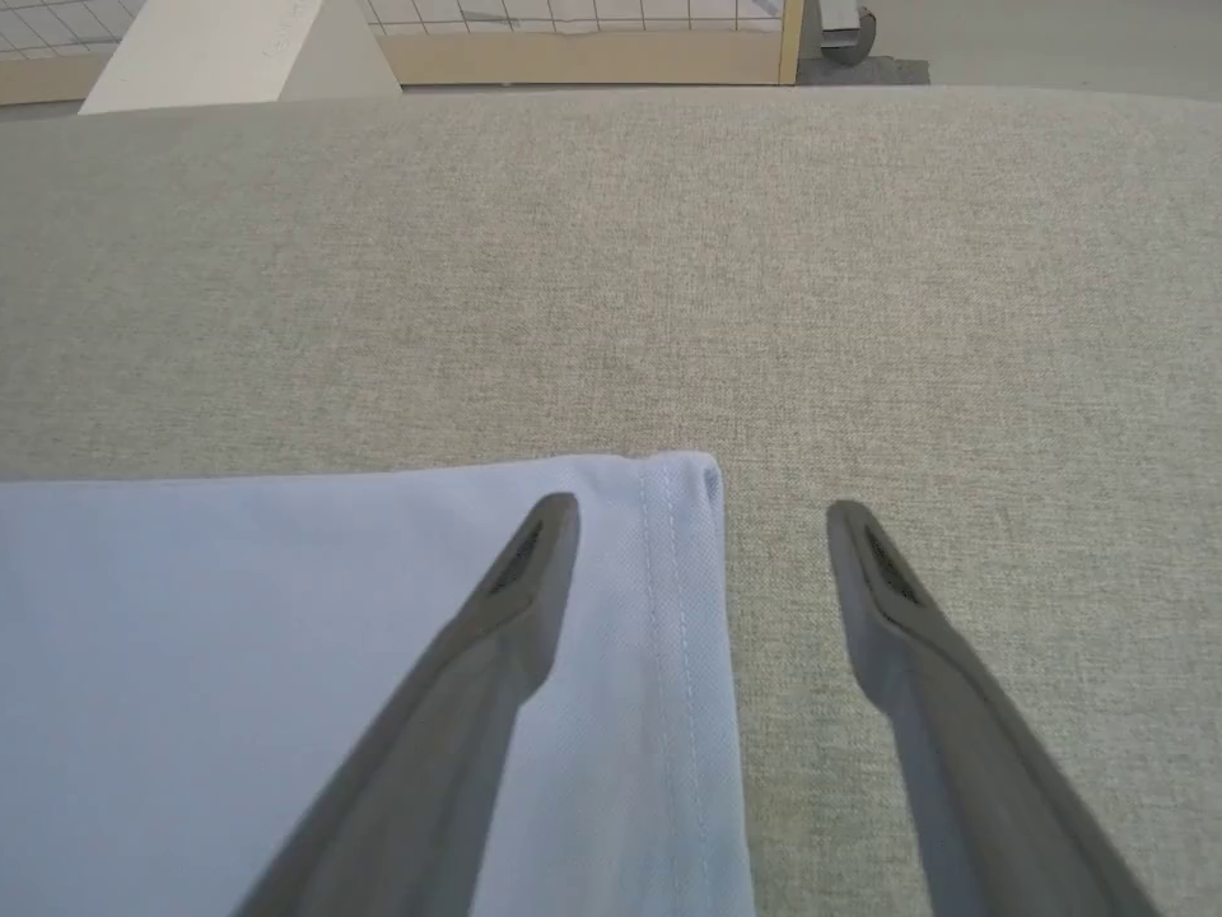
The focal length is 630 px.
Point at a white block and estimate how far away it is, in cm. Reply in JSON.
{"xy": [234, 52], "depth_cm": 60.1}
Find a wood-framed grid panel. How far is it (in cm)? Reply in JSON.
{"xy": [578, 52], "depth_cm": 69.6}
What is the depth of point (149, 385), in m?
0.187
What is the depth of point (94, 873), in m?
0.135
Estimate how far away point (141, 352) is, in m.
0.193
